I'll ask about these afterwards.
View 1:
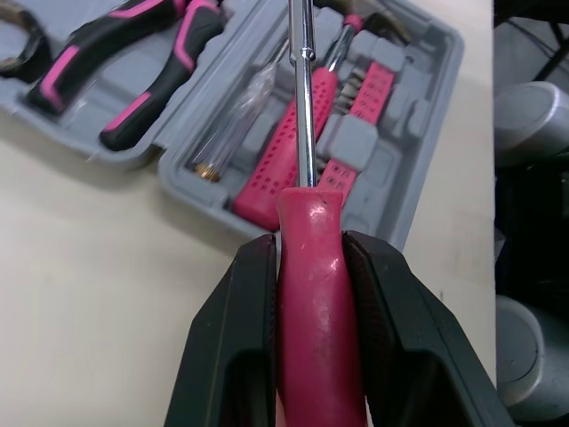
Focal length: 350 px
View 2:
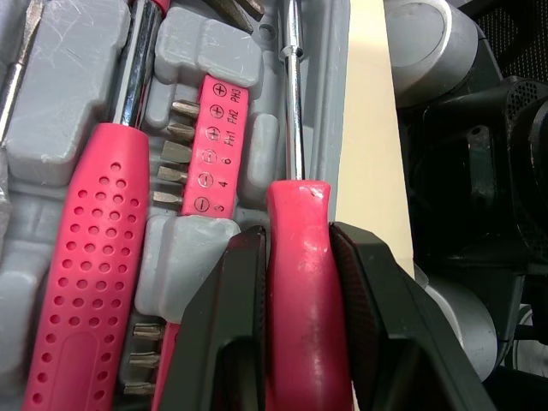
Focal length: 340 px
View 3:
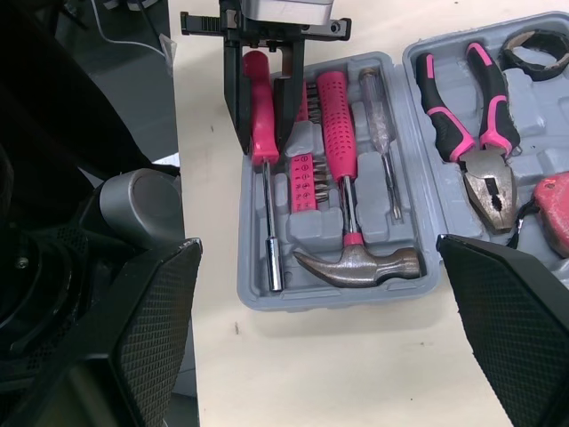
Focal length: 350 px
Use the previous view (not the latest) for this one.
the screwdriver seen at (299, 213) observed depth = 8.9 cm
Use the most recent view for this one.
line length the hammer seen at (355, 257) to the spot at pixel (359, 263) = 0.5 cm
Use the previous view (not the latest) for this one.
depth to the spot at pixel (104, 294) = 8.9 cm
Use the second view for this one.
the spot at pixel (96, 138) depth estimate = 9.4 cm
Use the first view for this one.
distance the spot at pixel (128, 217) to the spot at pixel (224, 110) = 7.1 cm
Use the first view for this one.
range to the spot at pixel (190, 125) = 16.8 cm
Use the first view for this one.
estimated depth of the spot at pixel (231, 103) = 18.3 cm
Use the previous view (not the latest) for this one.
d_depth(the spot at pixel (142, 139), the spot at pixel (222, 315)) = 3.9 cm
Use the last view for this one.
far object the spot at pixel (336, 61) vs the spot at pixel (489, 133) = the spot at pixel (336, 61)
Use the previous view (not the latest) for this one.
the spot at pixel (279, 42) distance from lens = 12.3 cm
